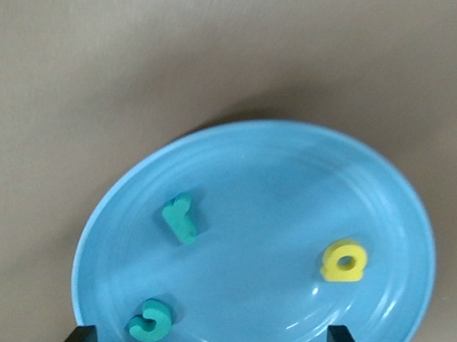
Compute the lateral displacement of the blue plate near [278, 190] from the center of the fingertips. Reply in plain English.
Answer: Estimate: 0.03 metres to the right.
Given the gripper's current pointing direction, how far ahead of the fingertips is the blue plate near [278, 190]? Reply in plain English.
Answer: Approximately 0.05 metres.
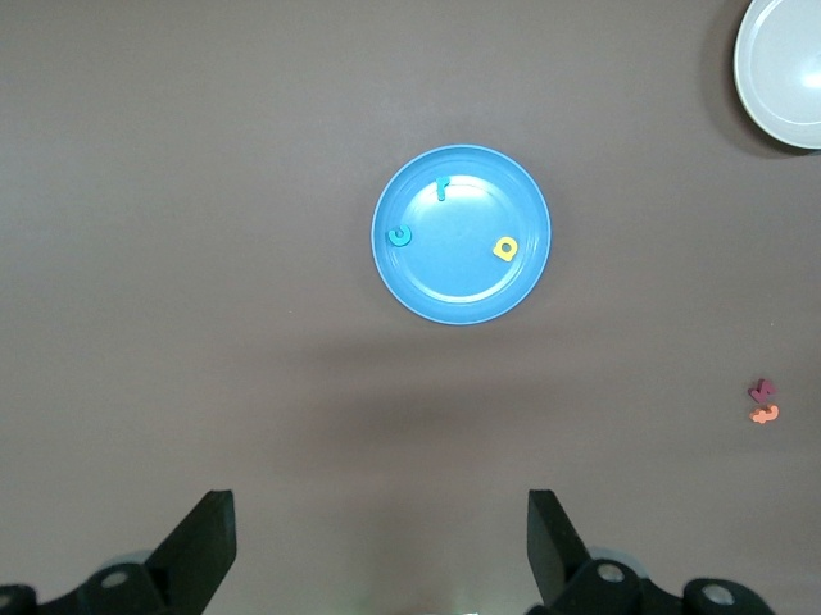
Compute the lateral displacement of the blue plate near [459, 233] from the center of the fingertips. Reply in plain English.
Answer: Estimate: 0.06 metres to the right.
Given the gripper's current pointing direction, how far ahead of the fingertips is the blue plate near [459, 233]? Reply in plain English.
Answer: Approximately 0.41 metres.
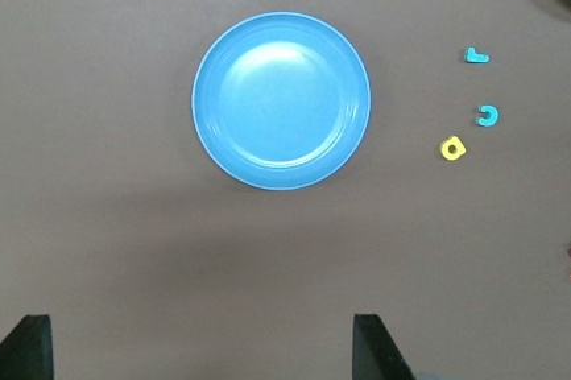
Compute the lateral displacement of the blue plate near [280, 99] from the center of the fingertips. Reply in plain English.
Answer: Estimate: 0.06 metres to the right.
Given the gripper's current pointing direction, how far ahead of the fingertips is the blue plate near [280, 99]? Reply in plain English.
Answer: Approximately 0.43 metres.
